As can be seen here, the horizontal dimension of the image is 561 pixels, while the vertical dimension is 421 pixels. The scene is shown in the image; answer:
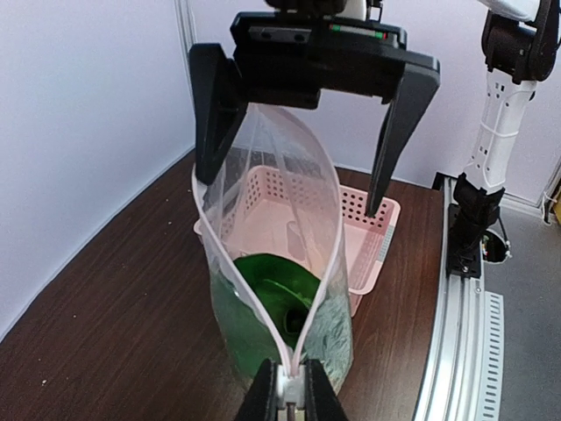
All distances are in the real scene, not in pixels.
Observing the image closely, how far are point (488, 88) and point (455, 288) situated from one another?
0.33 meters

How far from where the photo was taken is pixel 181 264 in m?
0.51

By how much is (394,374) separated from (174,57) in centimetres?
88.3

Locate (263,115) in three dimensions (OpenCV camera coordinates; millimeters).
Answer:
(-17, -75, 202)

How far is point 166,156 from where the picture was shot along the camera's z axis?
2.563 ft

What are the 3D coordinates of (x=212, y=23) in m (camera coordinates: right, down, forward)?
(-0.205, -0.535, 0.664)

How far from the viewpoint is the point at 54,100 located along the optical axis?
16.98 inches

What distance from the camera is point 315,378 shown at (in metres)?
0.08

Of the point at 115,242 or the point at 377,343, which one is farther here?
the point at 115,242

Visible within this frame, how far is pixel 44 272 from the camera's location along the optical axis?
1.581 ft

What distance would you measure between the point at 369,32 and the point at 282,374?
0.523 ft

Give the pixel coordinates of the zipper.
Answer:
(244, 287)

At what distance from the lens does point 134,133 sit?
2.153 feet

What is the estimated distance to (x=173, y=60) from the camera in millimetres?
701

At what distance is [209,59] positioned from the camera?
139 mm

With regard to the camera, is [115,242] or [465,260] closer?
[465,260]

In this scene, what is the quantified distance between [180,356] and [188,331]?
1.74 inches

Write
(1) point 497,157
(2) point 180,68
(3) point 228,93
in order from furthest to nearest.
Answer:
1. (2) point 180,68
2. (1) point 497,157
3. (3) point 228,93
